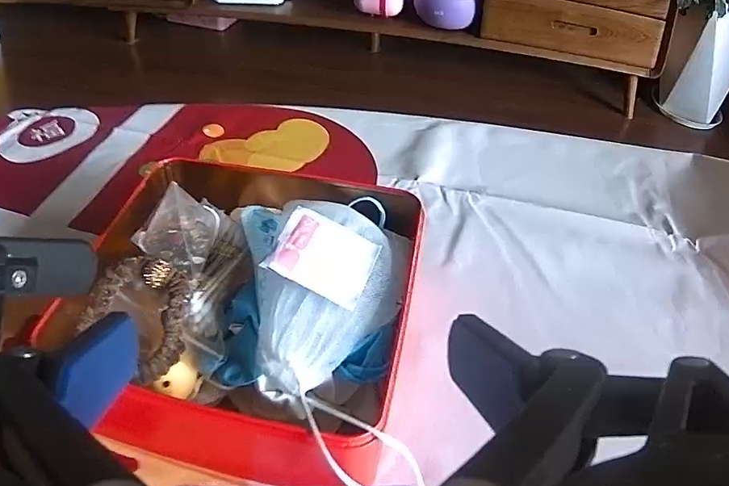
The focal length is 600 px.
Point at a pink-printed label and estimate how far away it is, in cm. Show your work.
Pixel: (325, 293)
Opposite edges: (281, 234), (367, 279)
Apparent size = sqrt((367 - 281)**2 + (279 - 234)**2) = 97 px
Real size ~ 4.8 cm
Distance from the camera = focal length * real size / apparent size = 600 * 4.8 / 97 = 29.7 cm
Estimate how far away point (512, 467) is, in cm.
6.1
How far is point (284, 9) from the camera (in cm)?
172.2
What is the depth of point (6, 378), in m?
0.081
